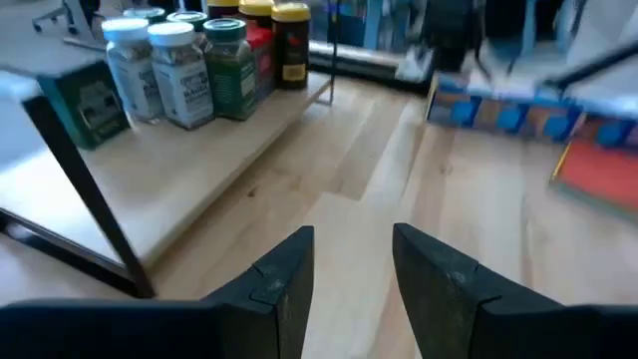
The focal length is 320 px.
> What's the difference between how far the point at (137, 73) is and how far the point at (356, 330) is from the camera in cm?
9.4 centimeters
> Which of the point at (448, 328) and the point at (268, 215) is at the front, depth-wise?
the point at (448, 328)
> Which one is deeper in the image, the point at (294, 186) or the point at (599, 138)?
the point at (599, 138)
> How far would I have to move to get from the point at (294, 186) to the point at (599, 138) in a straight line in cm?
44.2 centimeters
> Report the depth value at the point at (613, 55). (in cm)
45.8 centimeters
